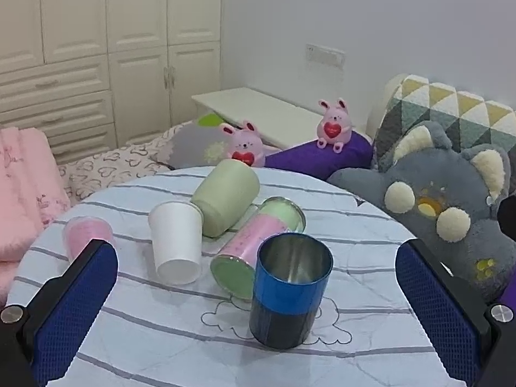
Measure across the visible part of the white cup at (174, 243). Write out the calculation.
Physical size ≈ 5.7 cm
Edge pixels: (152, 243), (201, 243)
Apparent size = 201 − 152 = 49 px
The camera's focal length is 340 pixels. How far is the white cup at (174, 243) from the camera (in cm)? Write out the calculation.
Distance from the camera = focal length × physical size ÷ apparent size = 340 × 5.7 ÷ 49 = 39.6 cm
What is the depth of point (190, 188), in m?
0.564
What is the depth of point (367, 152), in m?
1.100
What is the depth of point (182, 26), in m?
2.066
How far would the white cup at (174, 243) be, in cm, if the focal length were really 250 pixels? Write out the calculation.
Distance from the camera = focal length × physical size ÷ apparent size = 250 × 5.7 ÷ 49 = 29.1 cm
